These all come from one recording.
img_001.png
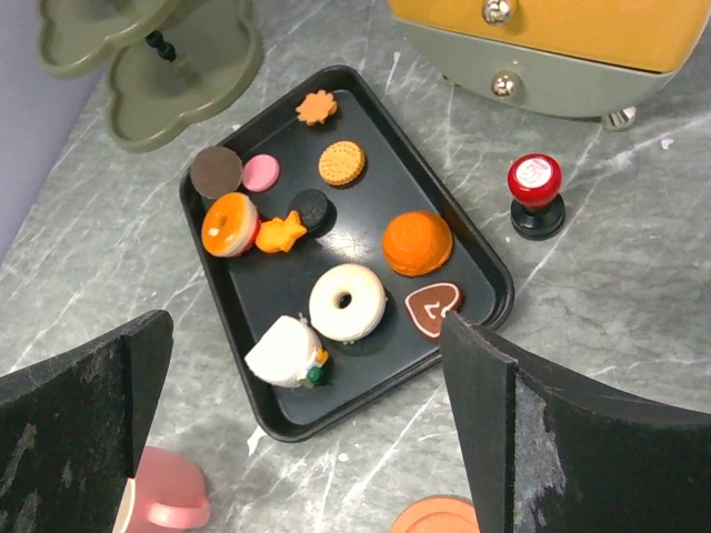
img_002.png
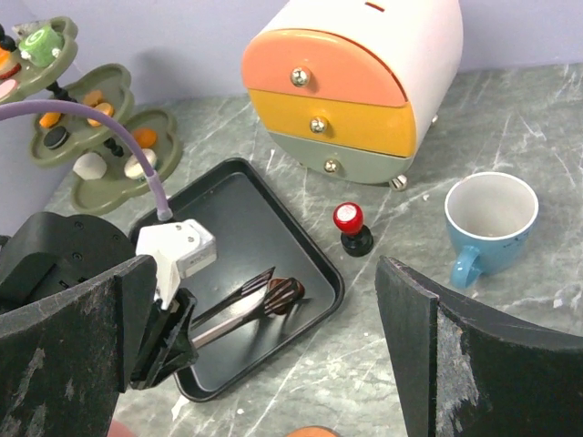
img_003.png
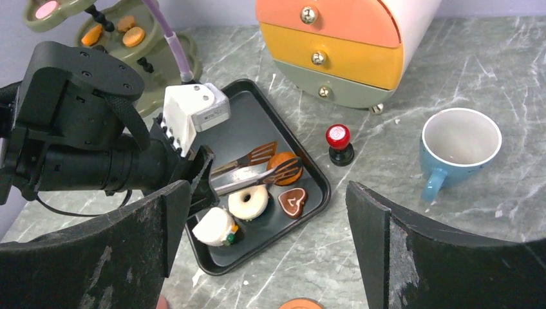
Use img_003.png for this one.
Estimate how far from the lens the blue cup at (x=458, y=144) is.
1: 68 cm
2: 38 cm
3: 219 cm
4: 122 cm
2
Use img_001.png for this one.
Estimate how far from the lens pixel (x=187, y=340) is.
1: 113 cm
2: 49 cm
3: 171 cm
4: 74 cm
2
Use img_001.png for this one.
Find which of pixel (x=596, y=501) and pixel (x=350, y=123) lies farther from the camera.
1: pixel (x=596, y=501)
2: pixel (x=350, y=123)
2
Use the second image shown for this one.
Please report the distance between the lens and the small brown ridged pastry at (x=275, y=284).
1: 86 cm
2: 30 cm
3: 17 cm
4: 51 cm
4
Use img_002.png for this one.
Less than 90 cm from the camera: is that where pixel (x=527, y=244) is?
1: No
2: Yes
2
